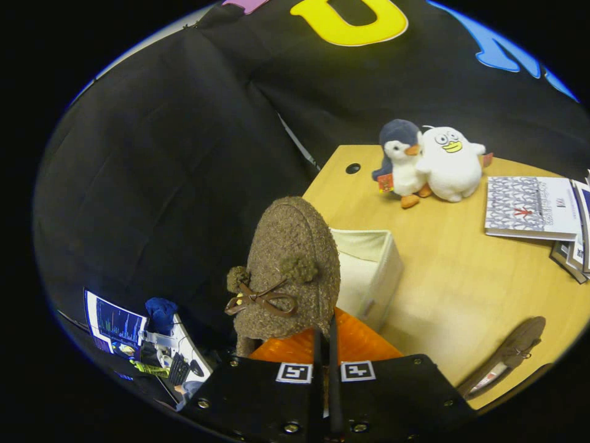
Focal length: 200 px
**What's the depth to the point at (418, 258)? (Unit: cm) Leave out the unit.**
35.9

**Length of the straight line joining the point at (322, 208) and the point at (452, 124)? (Unit: cm) Leave out the unit.**
50.5

**Determine the distance from the brown shoe seen at (290, 271) to the wooden table seen at (455, 283). (Unit: cm) Leave out the unit.**
36.2

**For this image, determine the depth of the wooden table seen at (455, 283). (Unit: cm) Leave out the unit.**
28.0

